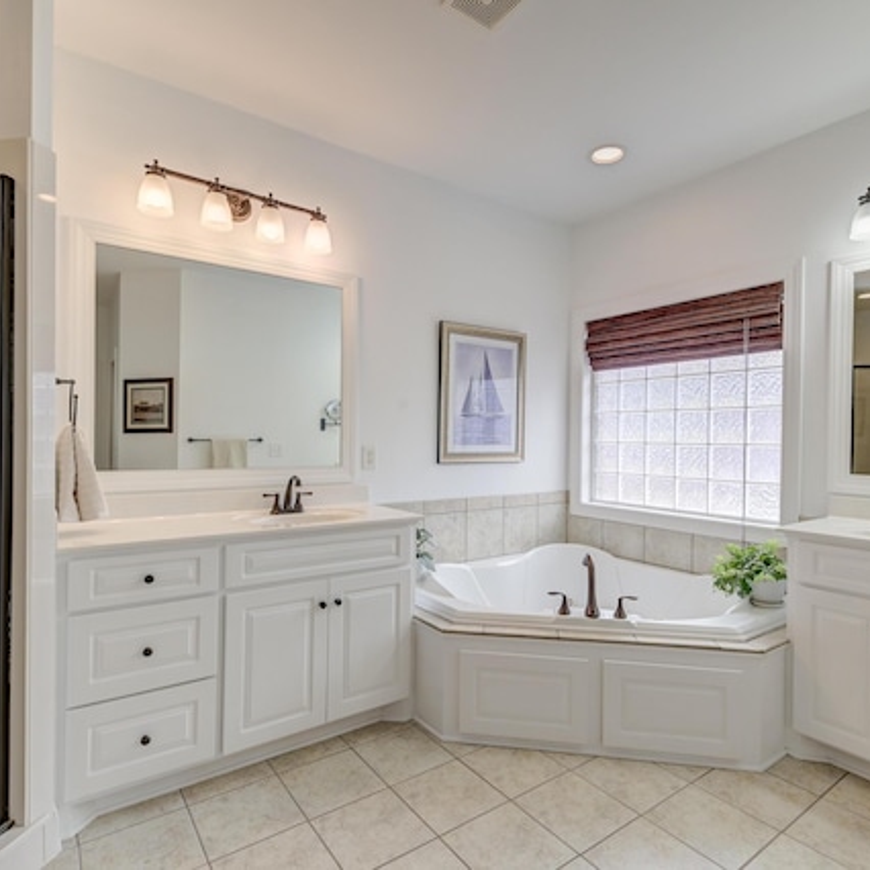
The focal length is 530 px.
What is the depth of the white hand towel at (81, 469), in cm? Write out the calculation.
Edge pixels: (66, 424), (85, 520)
Real size ≈ 33.5 cm
Size in the image = √((85 - 66)² + (520 - 424)²) = 98 px
Distance from the camera = focal length × real size / size in the image = 530 × 33.5 / 98 = 181.2 cm
